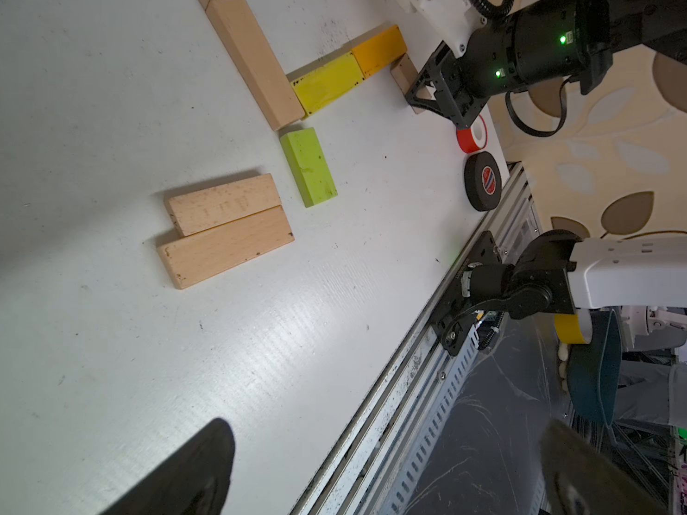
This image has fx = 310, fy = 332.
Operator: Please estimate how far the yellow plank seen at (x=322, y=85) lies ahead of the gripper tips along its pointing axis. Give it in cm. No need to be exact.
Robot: 26 centimeters
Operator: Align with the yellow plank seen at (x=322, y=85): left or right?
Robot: left
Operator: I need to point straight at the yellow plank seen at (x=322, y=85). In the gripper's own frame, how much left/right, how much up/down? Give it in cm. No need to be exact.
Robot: 6 centimeters to the left / 9 centimeters up
